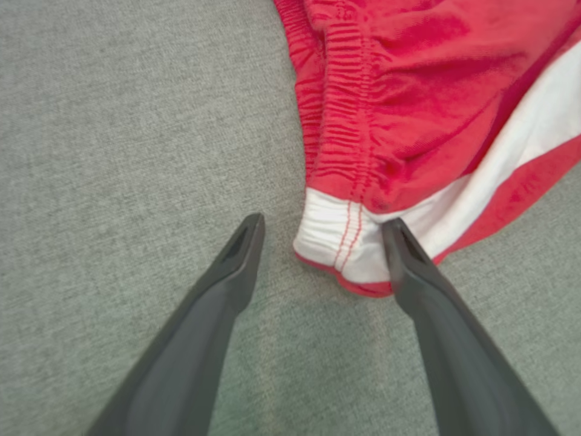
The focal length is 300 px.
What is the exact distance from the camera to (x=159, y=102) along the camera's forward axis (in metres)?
0.13

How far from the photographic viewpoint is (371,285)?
9.7 centimetres

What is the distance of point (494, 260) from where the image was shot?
0.12 m

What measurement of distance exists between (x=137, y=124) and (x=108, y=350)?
0.09m

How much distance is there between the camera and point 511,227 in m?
0.12

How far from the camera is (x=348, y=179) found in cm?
9.1

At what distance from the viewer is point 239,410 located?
0.10 m

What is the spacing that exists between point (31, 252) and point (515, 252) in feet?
0.62

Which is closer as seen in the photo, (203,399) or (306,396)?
(203,399)

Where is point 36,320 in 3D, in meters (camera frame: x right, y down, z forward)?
(-0.084, 0.034, 0.102)

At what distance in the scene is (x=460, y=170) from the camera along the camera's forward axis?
99 mm

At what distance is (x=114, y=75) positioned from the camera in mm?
129

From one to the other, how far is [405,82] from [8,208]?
15.1 centimetres

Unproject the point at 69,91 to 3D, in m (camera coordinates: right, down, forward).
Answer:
(-0.093, -0.053, 0.126)

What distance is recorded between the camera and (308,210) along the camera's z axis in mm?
91

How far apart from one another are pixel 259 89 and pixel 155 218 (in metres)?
0.07

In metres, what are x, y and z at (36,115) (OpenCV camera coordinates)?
(-0.103, -0.042, 0.122)

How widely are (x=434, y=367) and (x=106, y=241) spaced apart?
0.11 metres

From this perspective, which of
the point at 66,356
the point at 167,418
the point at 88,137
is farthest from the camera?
the point at 88,137

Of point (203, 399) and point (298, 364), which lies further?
point (298, 364)

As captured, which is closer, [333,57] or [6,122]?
[333,57]

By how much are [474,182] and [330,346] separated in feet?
0.26

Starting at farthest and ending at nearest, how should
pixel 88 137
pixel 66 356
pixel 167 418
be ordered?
1. pixel 88 137
2. pixel 66 356
3. pixel 167 418
